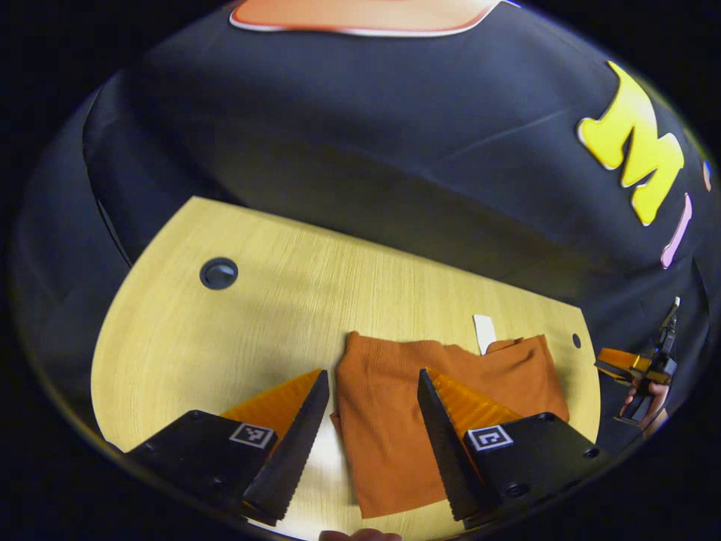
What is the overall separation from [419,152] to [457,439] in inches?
11.52

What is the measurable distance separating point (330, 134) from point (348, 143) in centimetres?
2.5

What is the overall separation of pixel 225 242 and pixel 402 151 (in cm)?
30.6

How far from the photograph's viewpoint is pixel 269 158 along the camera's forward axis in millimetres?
263

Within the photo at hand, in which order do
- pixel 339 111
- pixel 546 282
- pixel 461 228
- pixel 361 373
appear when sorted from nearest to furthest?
pixel 339 111 < pixel 361 373 < pixel 461 228 < pixel 546 282

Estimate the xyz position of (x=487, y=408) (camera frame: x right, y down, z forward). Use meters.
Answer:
(0.058, 0.074, 0.084)

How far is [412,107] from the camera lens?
7.80 inches

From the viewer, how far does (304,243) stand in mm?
397

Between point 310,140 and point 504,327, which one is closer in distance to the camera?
point 310,140

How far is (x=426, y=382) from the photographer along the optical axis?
11.9cm

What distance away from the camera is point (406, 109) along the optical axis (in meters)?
0.201

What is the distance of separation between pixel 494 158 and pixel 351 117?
178 millimetres

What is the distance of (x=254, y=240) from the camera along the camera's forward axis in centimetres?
36.9

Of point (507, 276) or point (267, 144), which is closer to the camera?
point (267, 144)

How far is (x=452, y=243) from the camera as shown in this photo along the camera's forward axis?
376 mm

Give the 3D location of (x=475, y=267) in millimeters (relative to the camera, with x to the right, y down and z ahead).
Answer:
(221, -8, 425)

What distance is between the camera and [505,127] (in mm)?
198

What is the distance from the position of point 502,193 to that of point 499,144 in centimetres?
8.0

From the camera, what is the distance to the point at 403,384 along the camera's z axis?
26.6 centimetres

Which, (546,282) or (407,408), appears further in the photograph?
(546,282)

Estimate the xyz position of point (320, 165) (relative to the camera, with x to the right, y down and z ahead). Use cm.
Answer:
(-5.2, -14.7, 27.1)

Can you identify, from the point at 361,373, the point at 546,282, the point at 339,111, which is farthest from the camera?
the point at 546,282

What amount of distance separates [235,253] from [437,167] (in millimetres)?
323
